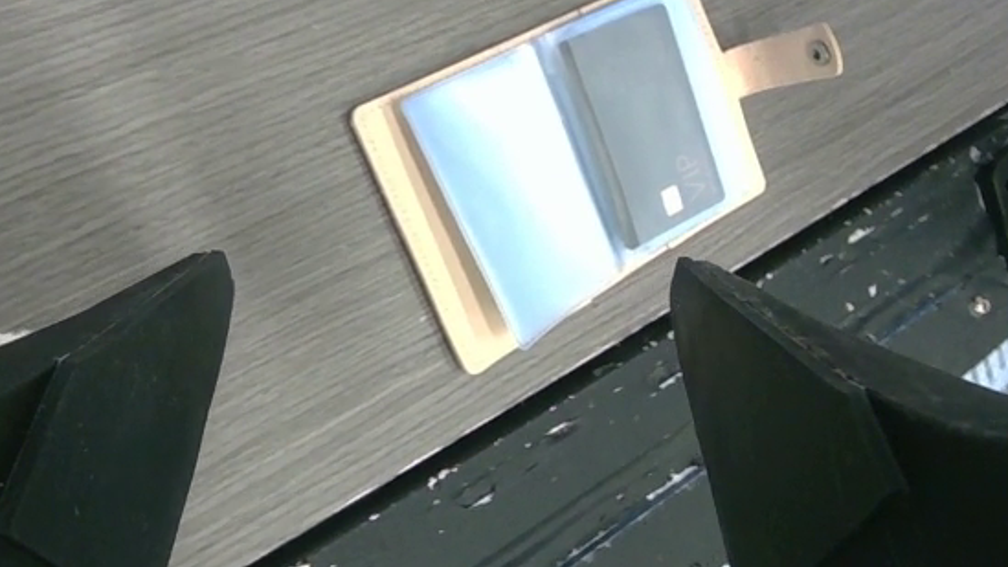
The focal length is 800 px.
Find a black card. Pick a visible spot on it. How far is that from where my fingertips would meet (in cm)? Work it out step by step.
Where the fingertips would meet: at (445, 275), depth ≈ 14.9 cm
Black card: at (649, 151), depth ≈ 31.3 cm
Forward = object depth - fingertip depth = 31.3 - 14.9 = 16.4 cm
Right of the fingertips ≈ 7.7 cm
Down from the fingertips ≈ -2.8 cm
Straight-line distance = √(forward² + right² + down²) = √(16.4² + 7.7² + (-2.8)²) = 18.3 cm
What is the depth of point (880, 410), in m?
0.078
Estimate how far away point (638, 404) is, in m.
0.321
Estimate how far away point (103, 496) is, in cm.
9.7
